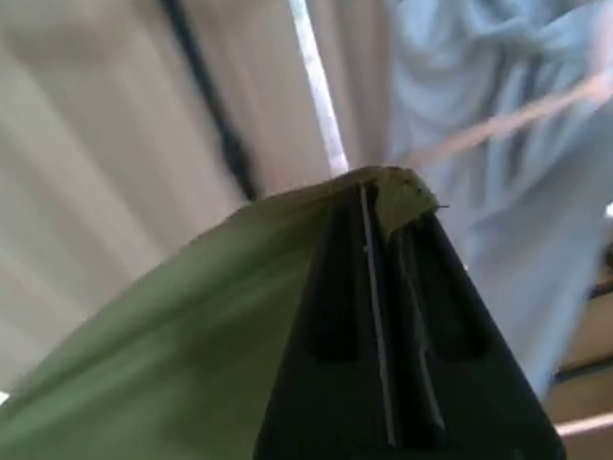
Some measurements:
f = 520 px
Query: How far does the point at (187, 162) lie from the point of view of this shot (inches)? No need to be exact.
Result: 32in, roughly.
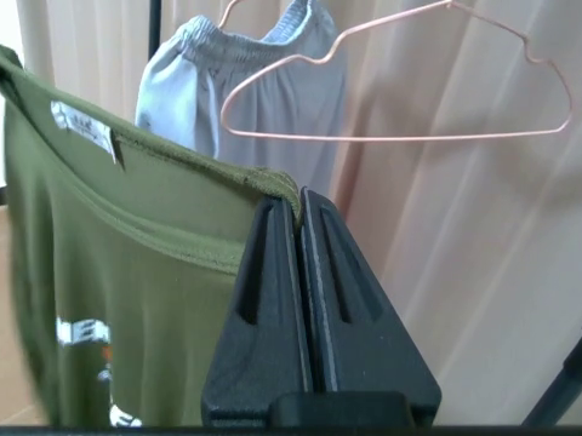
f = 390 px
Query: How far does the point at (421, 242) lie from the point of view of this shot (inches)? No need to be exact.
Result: 26in, roughly.
